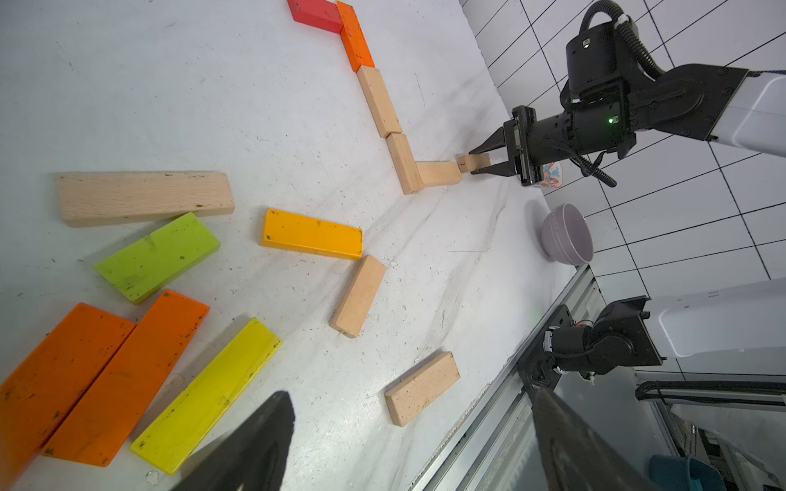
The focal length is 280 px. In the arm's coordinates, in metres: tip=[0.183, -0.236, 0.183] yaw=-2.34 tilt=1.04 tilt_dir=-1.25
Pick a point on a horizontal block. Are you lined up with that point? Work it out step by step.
Horizontal block: pixel (438, 173)
Where the gripper would land if it went straight down: (275, 385)
Offset right in the picture ≈ 0.170 m
Offset up in the picture ≈ 0.250 m
Picture right, in the arm's axes = (cos(yaw), sin(yaw)) = (cos(-2.34), sin(-2.34)) = (-0.696, -0.718)
Picture up, in the arm's axes = (-sin(yaw), cos(yaw)) = (0.718, -0.696)
Move = offset right * picture right + offset up * picture up = 0.170 * (-0.696, -0.718) + 0.250 * (0.718, -0.696) = (0.061, -0.296) m
New position = tip + move = (0.183, -0.236) + (0.061, -0.296) = (0.244, -0.532) m
Distance to move = sqrt(0.061^2 + (-0.296)^2) = 0.302 m
Lined up (within 0.02 m)? 0.302 >= 0.02, so no
